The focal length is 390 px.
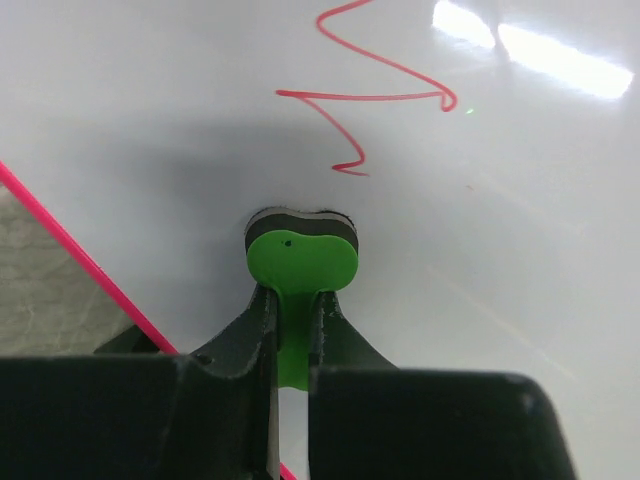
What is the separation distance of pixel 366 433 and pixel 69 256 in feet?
0.570

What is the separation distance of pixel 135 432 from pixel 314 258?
0.297 ft

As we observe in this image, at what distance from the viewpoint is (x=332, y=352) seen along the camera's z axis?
3.25 inches

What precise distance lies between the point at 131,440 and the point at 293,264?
3.54 inches

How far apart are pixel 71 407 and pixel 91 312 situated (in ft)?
0.546

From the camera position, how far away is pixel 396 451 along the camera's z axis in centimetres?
3.2

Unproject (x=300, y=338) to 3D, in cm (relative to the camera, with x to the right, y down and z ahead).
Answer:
(-0.6, 3.2, 12.9)

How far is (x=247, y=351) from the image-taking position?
0.265ft

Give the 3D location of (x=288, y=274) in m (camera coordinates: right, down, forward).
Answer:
(-0.009, 0.010, 0.121)

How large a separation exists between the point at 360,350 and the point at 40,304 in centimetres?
15.0

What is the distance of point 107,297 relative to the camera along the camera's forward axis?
0.178m

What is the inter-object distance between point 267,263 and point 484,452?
0.093 m

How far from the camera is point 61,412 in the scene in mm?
32

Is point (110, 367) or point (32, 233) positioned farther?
point (32, 233)

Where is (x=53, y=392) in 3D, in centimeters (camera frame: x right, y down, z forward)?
(-2.2, 1.3, 3.3)

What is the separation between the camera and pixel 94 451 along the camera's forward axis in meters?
0.031

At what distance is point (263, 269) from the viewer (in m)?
0.121

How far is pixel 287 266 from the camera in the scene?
120mm

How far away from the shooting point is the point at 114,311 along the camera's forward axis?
0.181 meters
